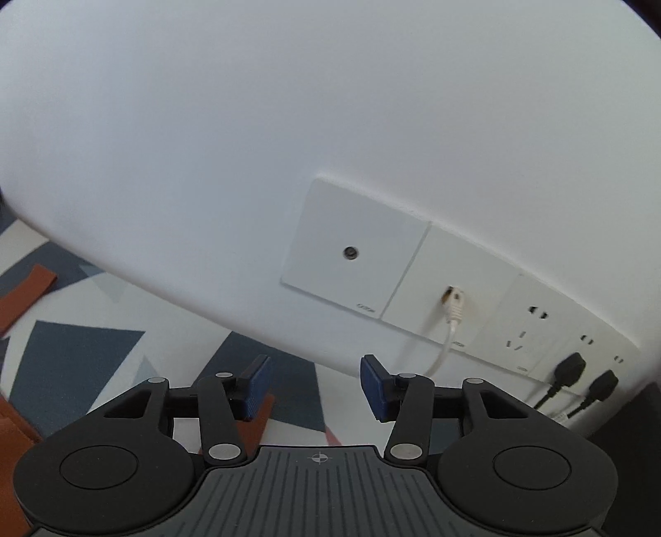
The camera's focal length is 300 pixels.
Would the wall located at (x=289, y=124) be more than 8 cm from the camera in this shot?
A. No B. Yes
B
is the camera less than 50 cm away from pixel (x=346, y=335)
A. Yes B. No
A
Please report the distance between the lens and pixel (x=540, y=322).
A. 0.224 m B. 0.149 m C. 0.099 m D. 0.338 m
A
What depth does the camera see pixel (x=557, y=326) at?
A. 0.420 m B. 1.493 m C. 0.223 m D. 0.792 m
C
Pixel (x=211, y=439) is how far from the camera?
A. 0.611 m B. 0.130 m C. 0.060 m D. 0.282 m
C
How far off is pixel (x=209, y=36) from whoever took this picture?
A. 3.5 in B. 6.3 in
B
